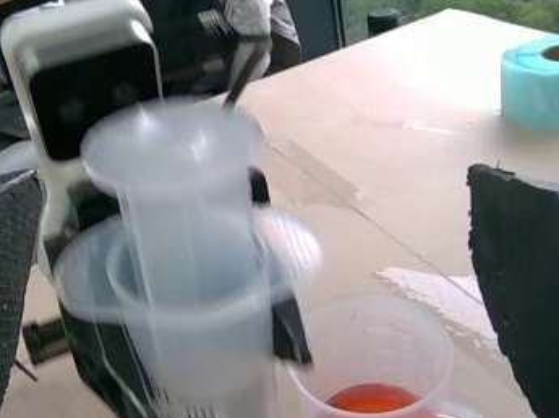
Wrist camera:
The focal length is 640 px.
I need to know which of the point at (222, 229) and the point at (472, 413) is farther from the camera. the point at (472, 413)
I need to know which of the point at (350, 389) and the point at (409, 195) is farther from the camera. the point at (409, 195)
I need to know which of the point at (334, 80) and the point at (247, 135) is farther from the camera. the point at (334, 80)
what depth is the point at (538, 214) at approx. 8.9 cm
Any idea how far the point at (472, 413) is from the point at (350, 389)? approx. 7.2 cm
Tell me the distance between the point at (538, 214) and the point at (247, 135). approx. 7.1 cm
